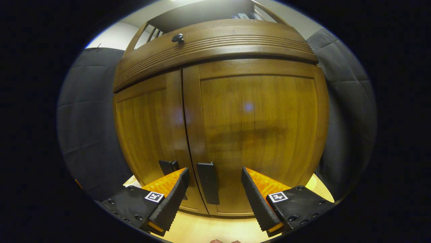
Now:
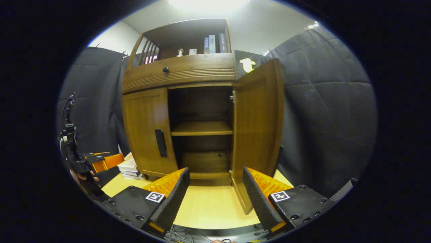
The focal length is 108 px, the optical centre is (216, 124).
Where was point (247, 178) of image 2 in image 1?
on the gripper
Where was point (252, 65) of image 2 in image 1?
hidden
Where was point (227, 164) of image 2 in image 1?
hidden
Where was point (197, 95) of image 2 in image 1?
hidden
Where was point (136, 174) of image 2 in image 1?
hidden
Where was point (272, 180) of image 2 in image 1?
on the gripper
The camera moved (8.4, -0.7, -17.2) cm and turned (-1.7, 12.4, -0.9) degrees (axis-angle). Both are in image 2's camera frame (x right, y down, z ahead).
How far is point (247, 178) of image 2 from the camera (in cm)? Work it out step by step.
Match in image 1: it moves with the camera, so can't triangulate
Depth by eye: about 11.8 cm
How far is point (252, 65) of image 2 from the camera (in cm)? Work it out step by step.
Match in image 1: hidden, so can't triangulate
Depth by eye: about 110.0 cm
